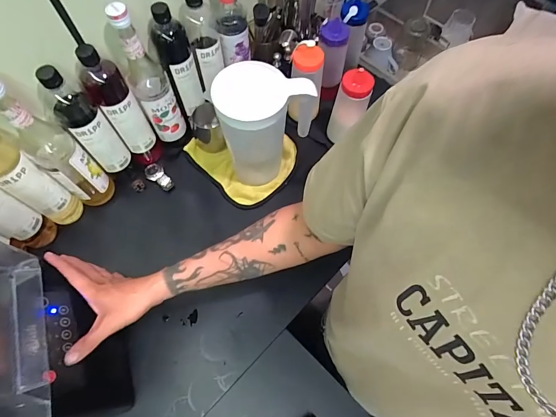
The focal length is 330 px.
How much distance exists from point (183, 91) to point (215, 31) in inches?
5.28

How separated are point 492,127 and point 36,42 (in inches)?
23.17

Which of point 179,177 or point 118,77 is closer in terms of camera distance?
point 118,77

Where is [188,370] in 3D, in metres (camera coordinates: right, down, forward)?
(-0.155, 0.280, 0.573)

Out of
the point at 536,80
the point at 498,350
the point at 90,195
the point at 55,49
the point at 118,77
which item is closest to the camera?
the point at 536,80

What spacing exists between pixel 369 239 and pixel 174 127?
0.554m

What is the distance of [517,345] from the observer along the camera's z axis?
0.198 metres

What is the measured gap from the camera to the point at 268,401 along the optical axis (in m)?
0.559

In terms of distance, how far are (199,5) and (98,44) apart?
19.1cm

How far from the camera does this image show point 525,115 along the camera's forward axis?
0.184 metres

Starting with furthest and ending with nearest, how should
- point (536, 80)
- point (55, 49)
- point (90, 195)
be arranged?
point (90, 195) > point (55, 49) > point (536, 80)

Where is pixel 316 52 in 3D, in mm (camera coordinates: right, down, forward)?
(75, -307, 653)

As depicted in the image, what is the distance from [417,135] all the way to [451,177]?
3.6 centimetres

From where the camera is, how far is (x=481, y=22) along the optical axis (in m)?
1.135

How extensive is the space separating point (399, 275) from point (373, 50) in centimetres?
81.0

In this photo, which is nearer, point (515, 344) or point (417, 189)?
point (515, 344)

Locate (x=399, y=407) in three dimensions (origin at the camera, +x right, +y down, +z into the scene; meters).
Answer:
(0.140, 0.229, 0.382)

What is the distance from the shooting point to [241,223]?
707 mm

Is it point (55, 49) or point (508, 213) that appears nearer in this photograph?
point (508, 213)

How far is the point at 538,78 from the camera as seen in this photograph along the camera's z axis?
0.600 ft

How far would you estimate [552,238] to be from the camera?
0.174 m

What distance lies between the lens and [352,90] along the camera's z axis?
634 mm

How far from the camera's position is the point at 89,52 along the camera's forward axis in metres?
0.520
